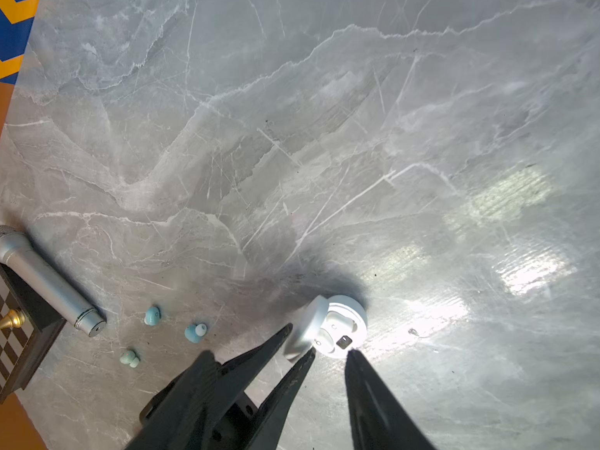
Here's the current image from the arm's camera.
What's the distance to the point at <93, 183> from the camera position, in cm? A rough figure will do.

approximately 32 centimetres

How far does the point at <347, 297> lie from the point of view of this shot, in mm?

approximately 223 millimetres

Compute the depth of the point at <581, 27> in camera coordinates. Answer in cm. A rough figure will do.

approximately 15 centimetres

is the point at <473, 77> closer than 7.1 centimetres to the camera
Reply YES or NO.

NO

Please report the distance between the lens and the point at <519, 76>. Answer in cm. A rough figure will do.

approximately 17 centimetres

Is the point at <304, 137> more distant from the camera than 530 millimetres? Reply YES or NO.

NO

